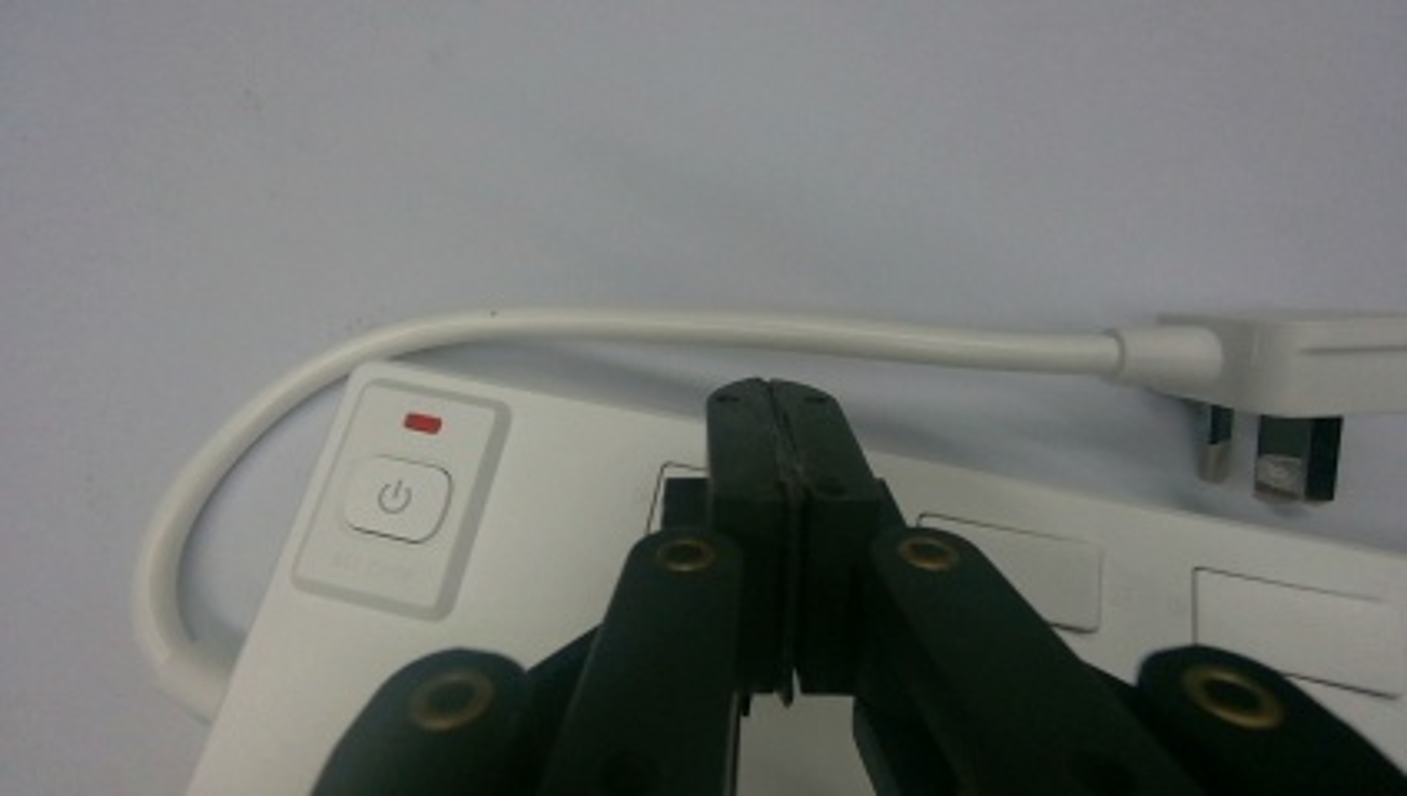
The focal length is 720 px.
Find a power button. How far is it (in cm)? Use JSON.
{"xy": [396, 489], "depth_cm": 12.5}
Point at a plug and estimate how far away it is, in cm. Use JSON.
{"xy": [1312, 369], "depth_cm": 11.6}
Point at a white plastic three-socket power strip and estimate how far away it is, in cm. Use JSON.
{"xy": [476, 512], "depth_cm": 12.4}
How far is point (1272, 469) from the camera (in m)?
0.129
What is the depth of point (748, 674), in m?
0.080
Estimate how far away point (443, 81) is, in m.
0.192
